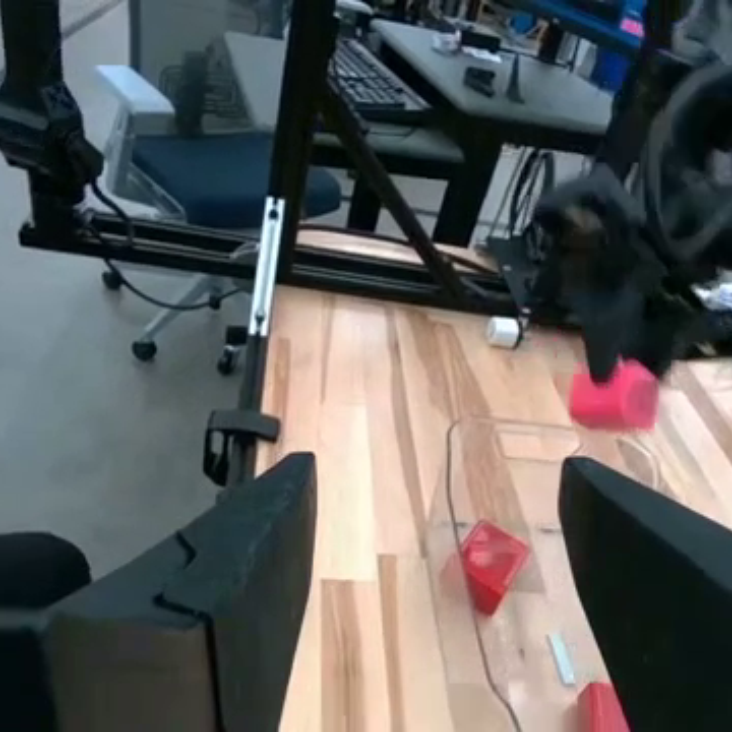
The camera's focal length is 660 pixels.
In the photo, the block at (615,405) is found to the right of the gripper.
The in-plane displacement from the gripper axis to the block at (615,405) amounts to 0.13 meters right and 0.10 meters down.
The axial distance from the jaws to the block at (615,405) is 0.27 meters.
